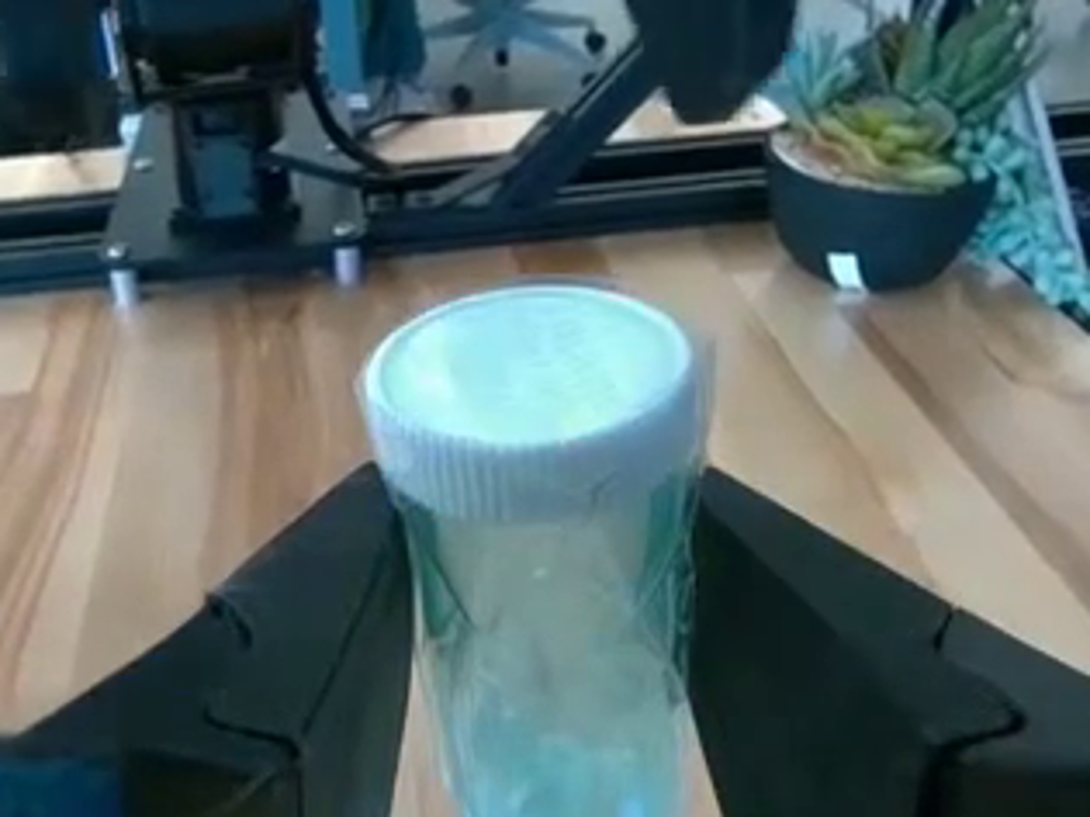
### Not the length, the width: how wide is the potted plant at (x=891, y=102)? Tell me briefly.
9.2 cm wide.

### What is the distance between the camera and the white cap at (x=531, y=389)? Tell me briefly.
9.4 cm.

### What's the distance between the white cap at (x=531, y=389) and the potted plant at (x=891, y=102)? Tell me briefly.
Estimated: 44.2 cm.

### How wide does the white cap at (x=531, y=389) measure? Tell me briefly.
Probably around 2.9 cm.

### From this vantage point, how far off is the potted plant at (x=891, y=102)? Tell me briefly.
Close to 48.4 cm.

